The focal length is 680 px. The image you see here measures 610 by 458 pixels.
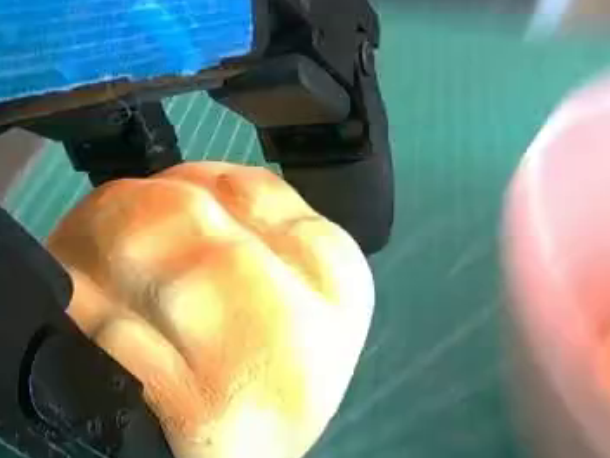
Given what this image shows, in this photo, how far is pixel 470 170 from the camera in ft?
1.017

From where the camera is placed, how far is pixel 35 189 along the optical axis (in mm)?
285

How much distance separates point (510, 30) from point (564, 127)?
0.812 ft

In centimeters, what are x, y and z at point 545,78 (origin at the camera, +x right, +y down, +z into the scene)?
(12.8, -8.1, 36.8)

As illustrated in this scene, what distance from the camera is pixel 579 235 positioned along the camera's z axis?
0.208 meters

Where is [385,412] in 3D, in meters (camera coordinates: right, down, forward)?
(0.025, 0.058, 0.222)

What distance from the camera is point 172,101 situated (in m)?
0.335

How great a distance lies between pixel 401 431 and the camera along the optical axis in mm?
218

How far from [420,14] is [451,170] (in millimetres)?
148

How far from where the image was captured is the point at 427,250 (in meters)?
0.274

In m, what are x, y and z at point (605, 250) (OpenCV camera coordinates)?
(0.092, 0.006, 0.217)

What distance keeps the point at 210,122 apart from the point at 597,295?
0.189m

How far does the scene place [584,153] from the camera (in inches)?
7.81

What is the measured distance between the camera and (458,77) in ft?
1.199

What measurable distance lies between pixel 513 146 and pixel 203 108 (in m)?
0.150

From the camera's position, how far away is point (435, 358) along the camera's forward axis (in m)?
0.238
